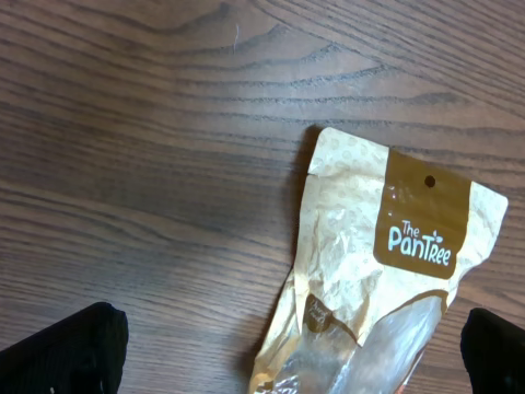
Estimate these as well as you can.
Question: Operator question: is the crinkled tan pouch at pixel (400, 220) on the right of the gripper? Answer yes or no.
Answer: Yes

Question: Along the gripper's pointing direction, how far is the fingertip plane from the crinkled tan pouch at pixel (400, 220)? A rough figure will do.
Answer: About 0.11 metres.

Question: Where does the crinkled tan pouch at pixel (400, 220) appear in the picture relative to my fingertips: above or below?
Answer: Above.

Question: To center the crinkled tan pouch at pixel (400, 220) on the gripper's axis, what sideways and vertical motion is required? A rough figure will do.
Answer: 0.06 metres right, then 0.03 metres down.

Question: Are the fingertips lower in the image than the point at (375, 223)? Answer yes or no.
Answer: Yes.

